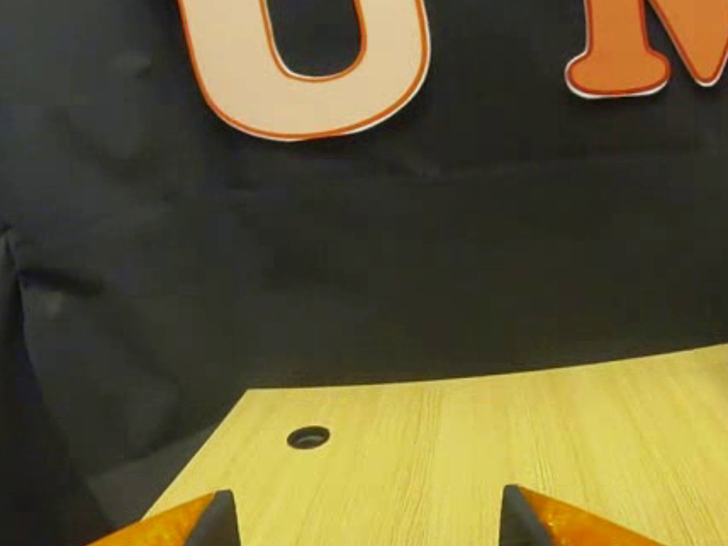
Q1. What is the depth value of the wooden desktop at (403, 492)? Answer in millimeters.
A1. Its depth is about 571mm.

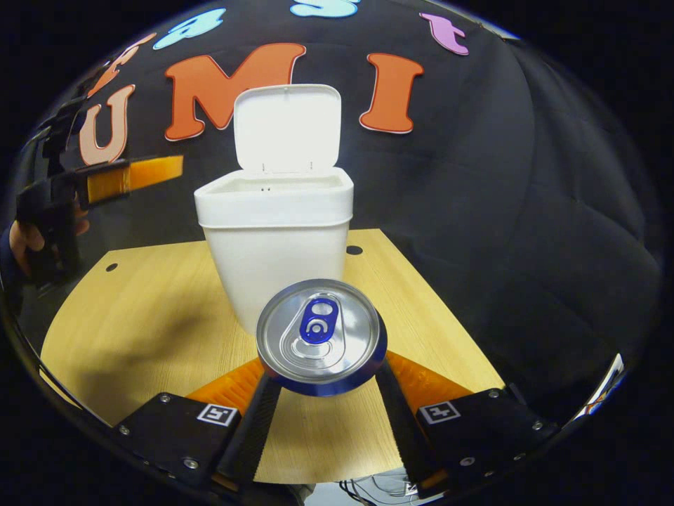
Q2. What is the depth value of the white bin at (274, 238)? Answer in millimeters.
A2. Its depth is about 235mm.

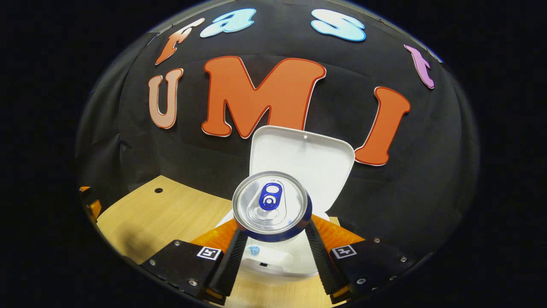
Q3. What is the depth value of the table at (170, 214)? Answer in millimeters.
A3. Its depth is about 412mm.

